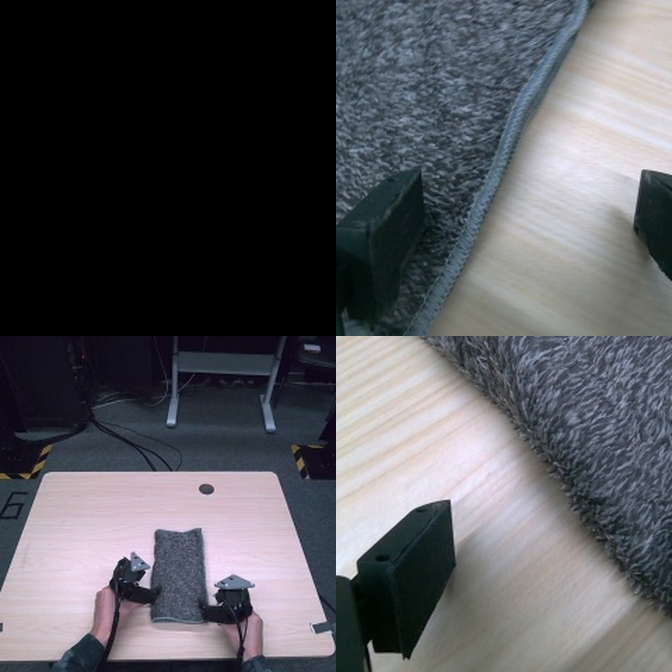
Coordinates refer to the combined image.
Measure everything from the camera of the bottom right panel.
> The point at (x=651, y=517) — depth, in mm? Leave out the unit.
87
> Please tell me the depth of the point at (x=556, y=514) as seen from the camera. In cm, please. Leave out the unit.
11
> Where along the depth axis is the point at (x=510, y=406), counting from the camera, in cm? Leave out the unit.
11
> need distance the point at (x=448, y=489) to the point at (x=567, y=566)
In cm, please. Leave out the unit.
5
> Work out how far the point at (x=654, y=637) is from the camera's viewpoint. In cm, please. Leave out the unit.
9
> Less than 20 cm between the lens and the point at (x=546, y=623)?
Yes
